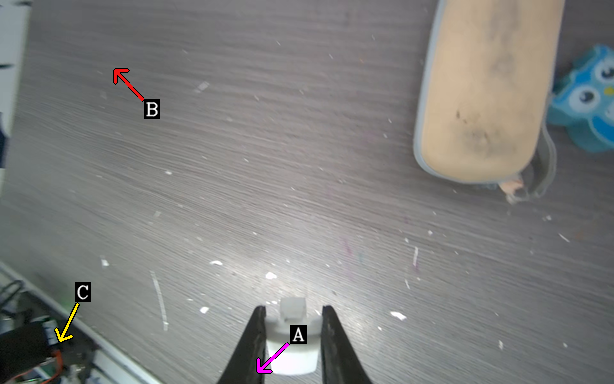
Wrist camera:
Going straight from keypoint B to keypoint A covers 438 millimetres.
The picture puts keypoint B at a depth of 332 millimetres.
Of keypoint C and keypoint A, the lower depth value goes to keypoint A.
